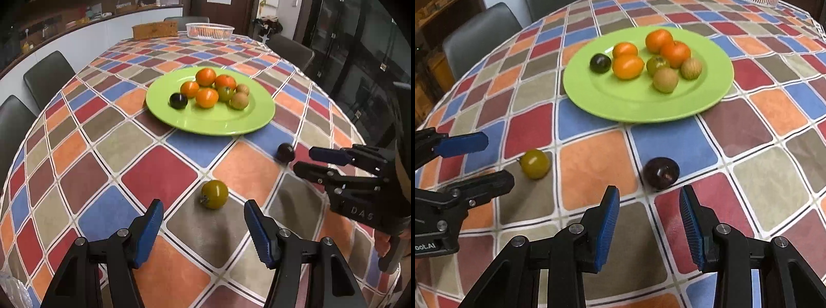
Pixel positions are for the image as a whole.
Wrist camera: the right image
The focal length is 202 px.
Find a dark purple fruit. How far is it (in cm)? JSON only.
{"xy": [661, 173], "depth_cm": 14.9}
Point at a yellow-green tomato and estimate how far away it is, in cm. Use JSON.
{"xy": [535, 164], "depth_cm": 15.6}
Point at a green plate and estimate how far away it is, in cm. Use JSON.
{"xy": [614, 101], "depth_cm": 20.9}
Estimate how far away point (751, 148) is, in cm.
18.2
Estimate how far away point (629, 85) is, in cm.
23.8
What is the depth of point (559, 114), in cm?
22.0
